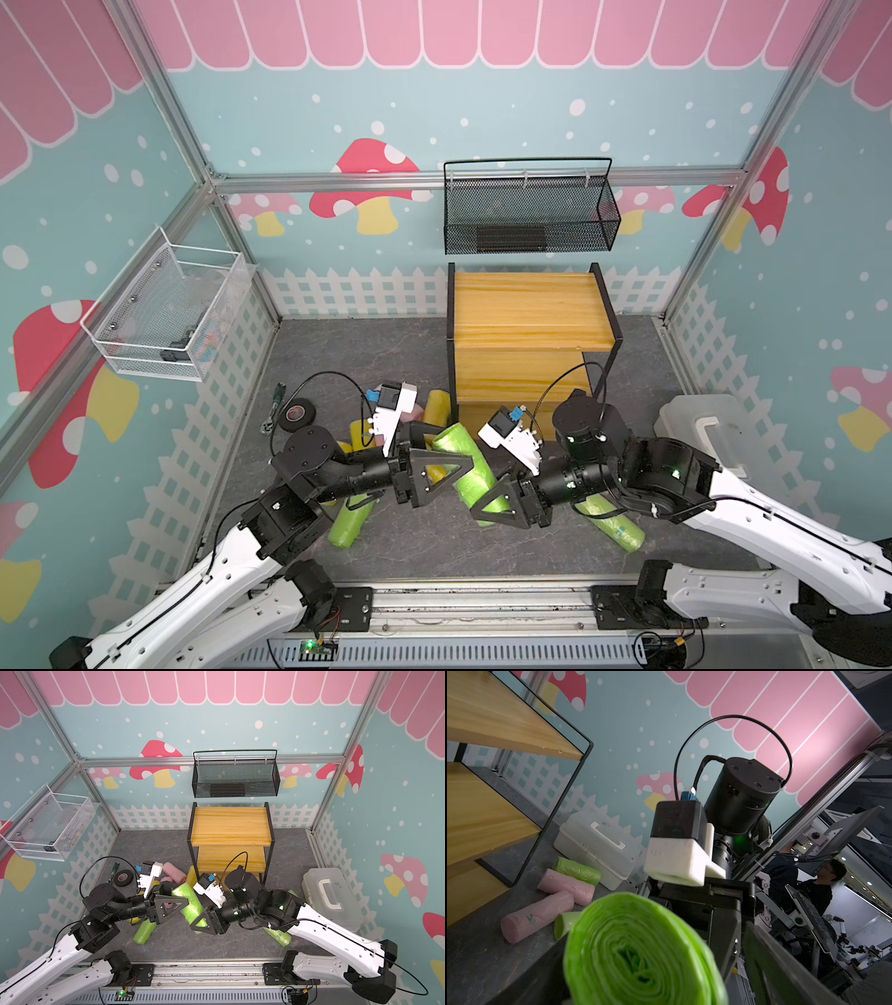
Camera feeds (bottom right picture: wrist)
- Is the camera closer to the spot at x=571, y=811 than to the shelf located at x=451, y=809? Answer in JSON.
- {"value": false}
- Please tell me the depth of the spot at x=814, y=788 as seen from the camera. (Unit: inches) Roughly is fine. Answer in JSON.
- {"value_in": 26}
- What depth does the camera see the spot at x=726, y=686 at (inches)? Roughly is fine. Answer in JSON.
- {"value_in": 24}
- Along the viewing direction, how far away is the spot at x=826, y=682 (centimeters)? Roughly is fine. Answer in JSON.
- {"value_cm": 58}
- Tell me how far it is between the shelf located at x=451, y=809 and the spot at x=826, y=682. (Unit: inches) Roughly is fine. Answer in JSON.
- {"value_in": 38}
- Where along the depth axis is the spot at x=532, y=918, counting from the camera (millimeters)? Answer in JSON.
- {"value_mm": 367}
